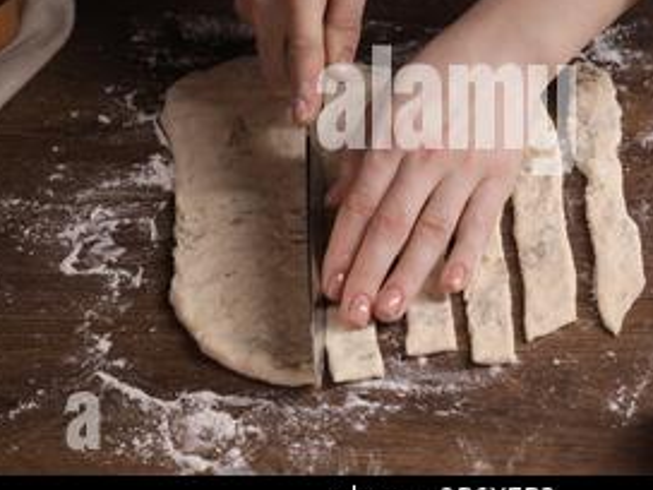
Say the depth of the knife at pixel (315, 243). Use meters. Answer in JSON.
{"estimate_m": 1.29}
